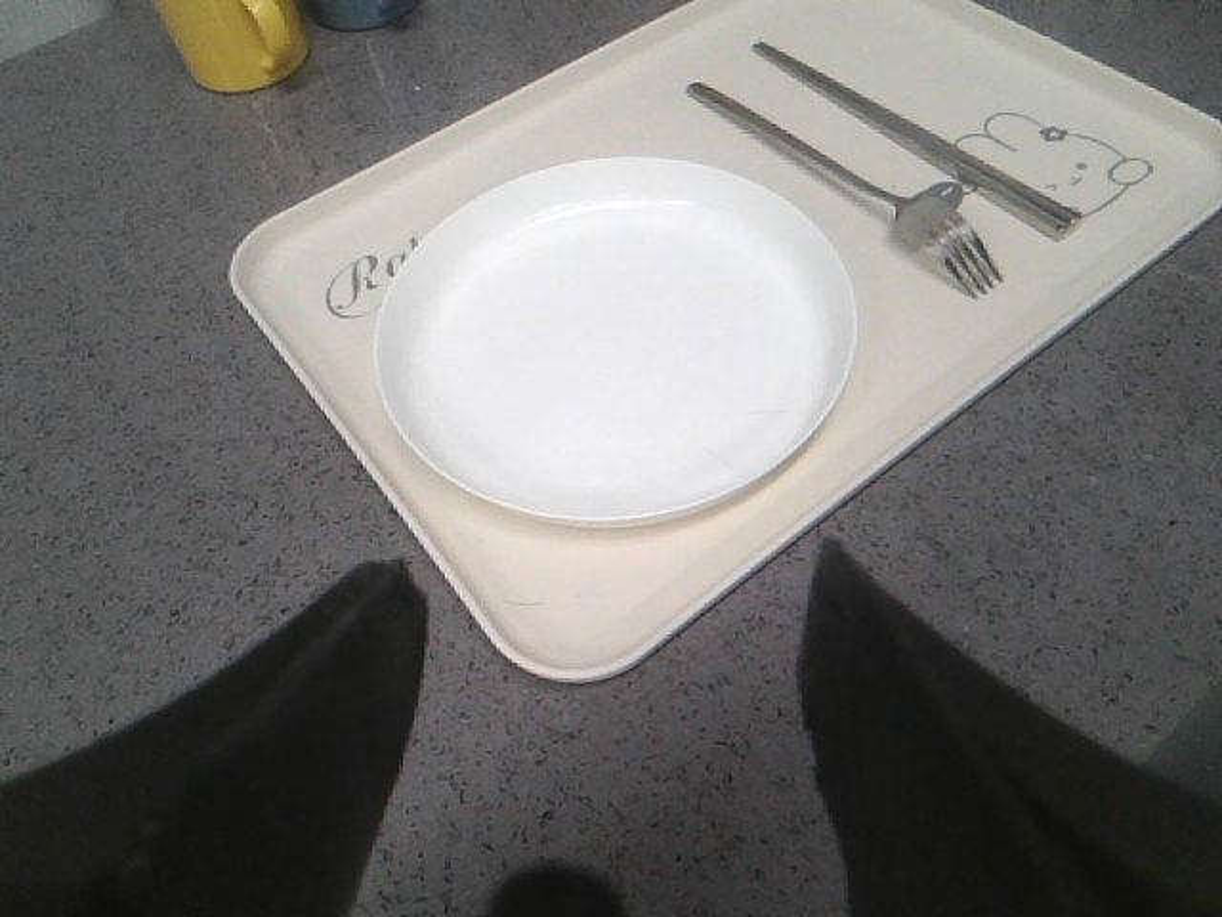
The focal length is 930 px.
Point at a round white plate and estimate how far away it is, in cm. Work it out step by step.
Pixel: (617, 335)
Edges: (377, 341), (854, 341)
Size in the image = 854 − 377 = 477 px
True size ≈ 18.3 cm
Distance from the camera = focal length × true size / size in the image = 930 × 18.3 / 477 = 35.7 cm
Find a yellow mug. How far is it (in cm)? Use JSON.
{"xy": [239, 46], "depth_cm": 48.7}
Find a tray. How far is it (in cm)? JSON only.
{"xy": [575, 602], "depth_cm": 31.2}
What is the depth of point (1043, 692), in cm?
28.3
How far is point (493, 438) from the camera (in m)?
0.352
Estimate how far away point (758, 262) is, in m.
0.393
